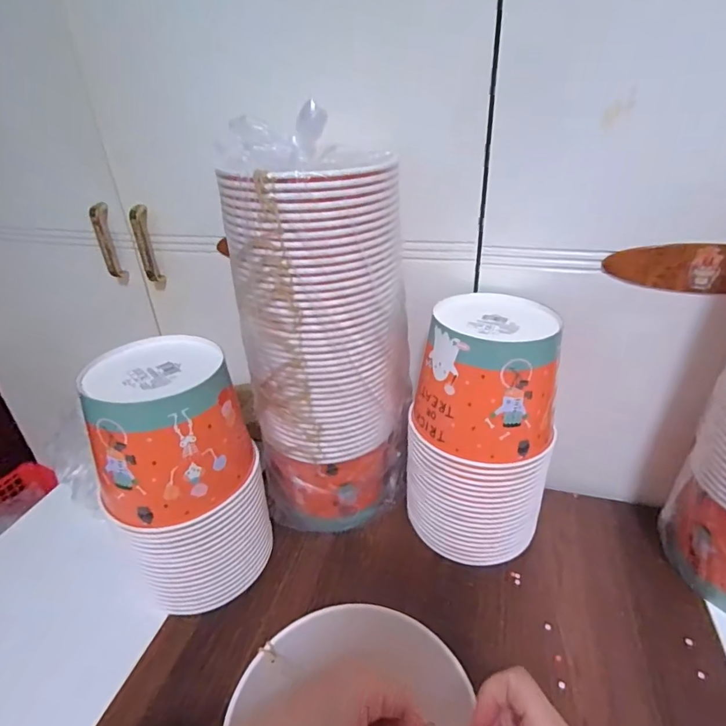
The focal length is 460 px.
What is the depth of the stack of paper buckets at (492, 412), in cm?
52.7
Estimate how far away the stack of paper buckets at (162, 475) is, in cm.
49.4
